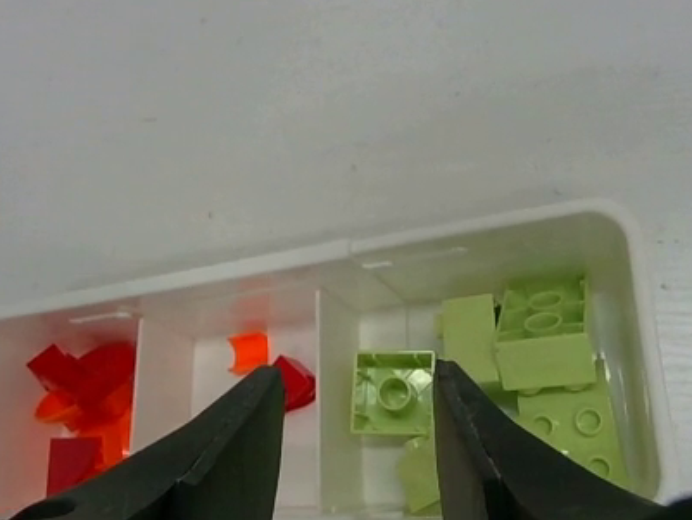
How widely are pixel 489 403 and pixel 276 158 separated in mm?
250

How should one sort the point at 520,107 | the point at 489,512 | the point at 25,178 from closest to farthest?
the point at 489,512
the point at 520,107
the point at 25,178

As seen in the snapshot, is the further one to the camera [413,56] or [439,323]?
[413,56]

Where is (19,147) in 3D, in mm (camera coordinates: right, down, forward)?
(-204, -70, 440)

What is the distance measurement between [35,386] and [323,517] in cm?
18.0

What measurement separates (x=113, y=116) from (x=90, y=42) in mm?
66

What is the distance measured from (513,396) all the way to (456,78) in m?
0.151

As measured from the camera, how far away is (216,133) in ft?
1.211

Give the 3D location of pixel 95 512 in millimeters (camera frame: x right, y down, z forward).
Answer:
(-27, 27, 73)

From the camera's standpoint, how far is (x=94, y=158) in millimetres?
406

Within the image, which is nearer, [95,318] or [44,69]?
[95,318]

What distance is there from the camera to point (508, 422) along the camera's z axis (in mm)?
105

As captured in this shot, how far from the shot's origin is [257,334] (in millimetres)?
309

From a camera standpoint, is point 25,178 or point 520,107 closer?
point 520,107

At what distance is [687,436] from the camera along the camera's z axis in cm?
22.8

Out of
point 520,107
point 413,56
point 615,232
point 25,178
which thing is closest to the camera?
point 615,232

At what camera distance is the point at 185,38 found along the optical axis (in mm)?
403

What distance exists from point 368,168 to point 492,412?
221mm

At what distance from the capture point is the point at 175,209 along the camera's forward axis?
36.5 centimetres

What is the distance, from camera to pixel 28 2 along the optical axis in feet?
1.592

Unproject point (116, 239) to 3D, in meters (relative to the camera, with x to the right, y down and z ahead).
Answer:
(-0.124, -0.011, 0.378)

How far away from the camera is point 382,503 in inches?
10.33

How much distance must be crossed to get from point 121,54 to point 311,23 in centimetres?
13.2
